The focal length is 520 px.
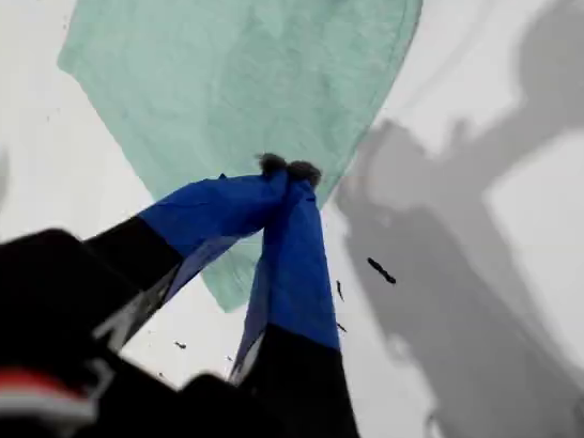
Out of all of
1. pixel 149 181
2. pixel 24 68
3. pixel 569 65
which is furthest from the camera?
pixel 24 68

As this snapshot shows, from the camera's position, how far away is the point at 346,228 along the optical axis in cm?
25.6

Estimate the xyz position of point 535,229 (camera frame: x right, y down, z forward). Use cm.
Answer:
(8.9, 0.4, 19.7)

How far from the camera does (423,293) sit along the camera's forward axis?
23.1cm

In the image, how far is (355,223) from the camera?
25.2 centimetres

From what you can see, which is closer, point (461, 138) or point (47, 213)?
point (461, 138)

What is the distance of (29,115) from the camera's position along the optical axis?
0.482 metres

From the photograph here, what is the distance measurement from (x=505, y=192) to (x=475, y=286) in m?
0.040

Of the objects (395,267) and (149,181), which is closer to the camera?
(395,267)

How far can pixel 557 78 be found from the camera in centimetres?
19.0

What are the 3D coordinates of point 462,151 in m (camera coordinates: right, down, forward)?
(0.068, -0.027, 0.213)

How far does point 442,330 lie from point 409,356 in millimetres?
21

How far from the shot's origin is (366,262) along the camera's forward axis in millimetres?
250

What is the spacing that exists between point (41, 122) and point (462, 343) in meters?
0.410

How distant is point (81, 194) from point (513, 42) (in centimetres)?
34.4

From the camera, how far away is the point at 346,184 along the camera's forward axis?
25.4 centimetres

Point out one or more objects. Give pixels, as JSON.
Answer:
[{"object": "t-shirt", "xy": [244, 61]}]

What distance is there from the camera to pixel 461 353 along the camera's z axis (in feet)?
0.726
